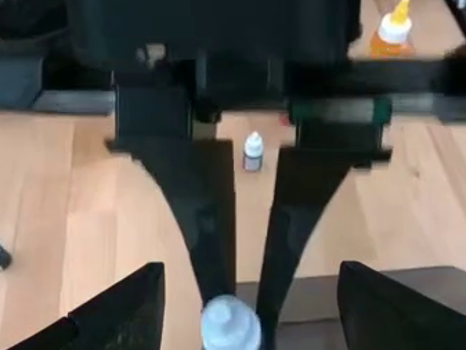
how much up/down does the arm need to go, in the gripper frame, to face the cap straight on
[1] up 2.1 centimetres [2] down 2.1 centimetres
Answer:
2
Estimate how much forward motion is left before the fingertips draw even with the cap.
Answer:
0.8 centimetres.
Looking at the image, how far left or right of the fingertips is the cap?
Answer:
Left 0.6 centimetres.
